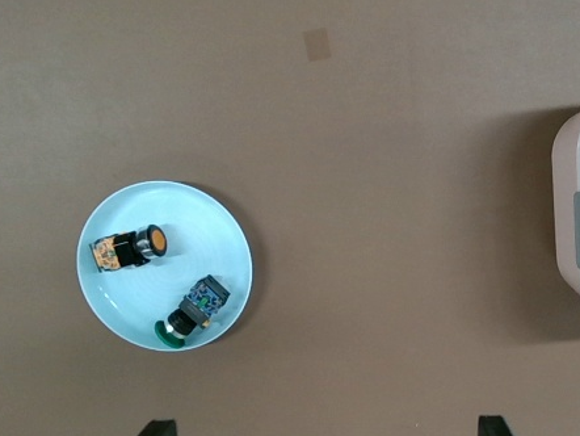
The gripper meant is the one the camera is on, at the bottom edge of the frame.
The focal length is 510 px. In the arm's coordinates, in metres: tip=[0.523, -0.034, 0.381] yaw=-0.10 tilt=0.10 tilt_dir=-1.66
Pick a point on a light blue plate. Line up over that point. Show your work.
Light blue plate: pixel (206, 240)
Spot straight below the gripper: (353, 224)
Offset right in the picture ≈ -0.158 m
Offset up in the picture ≈ -0.014 m
Picture right, in the arm's axes = (cos(yaw), sin(yaw)) = (cos(-0.10), sin(-0.10)) = (0.995, -0.100)
Picture up, in the arm's axes = (-sin(yaw), cos(yaw)) = (0.100, 0.995)
Move = offset right × picture right + offset up × picture up = -0.158 × (0.995, -0.100) + (-0.014) × (0.100, 0.995) = (-0.159, 0.002) m
Goal = tip + move = (0.523, -0.034) + (-0.159, 0.002) = (0.364, -0.032) m
Distance to move = √((-0.159)² + 0.002²) = 0.159 m
Lined up before moving (within 0.02 m)? 0.159 ≥ 0.02, so no
